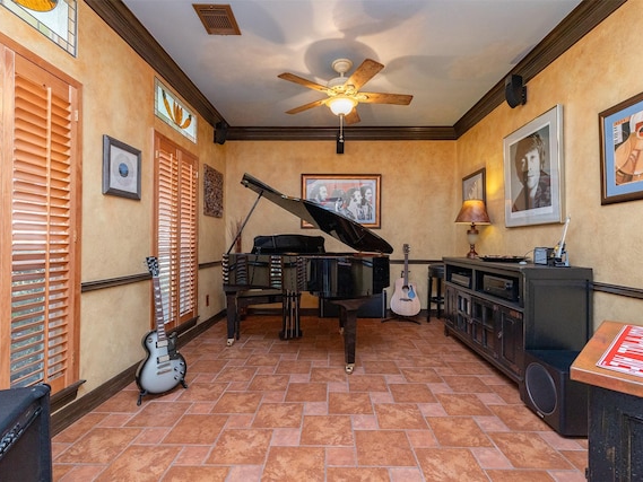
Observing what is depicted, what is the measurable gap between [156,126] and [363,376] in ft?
8.90

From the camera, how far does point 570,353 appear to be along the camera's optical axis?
6.15 ft

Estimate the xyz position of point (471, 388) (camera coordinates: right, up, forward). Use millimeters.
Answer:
(1096, -1077, 2212)

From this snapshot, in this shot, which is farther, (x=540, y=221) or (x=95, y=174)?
(x=540, y=221)

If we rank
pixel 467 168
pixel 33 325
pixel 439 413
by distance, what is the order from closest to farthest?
pixel 33 325
pixel 439 413
pixel 467 168

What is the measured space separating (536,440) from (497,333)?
2.69ft

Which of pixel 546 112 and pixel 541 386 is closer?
pixel 541 386

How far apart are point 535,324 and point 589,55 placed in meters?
1.84

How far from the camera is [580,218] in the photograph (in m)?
2.12

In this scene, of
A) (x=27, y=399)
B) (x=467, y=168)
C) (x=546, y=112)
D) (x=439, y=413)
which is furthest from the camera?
(x=467, y=168)

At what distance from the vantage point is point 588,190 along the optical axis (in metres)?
2.06

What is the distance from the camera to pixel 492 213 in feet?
11.2

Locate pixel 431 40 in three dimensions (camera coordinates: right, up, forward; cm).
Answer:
(86, 158, 239)

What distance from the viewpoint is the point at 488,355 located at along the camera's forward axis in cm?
246

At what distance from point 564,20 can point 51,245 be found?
11.8ft

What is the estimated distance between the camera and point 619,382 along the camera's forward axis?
0.70 metres

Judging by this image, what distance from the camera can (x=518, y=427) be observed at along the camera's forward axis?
1.74m

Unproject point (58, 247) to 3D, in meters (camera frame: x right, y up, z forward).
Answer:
(-1.45, -0.04, 1.72)

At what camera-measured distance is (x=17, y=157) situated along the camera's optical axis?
1485 millimetres

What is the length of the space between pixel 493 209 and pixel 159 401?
140 inches

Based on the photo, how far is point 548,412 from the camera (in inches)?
68.2

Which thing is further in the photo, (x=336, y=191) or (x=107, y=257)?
(x=336, y=191)

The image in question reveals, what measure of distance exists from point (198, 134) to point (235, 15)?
1613 millimetres
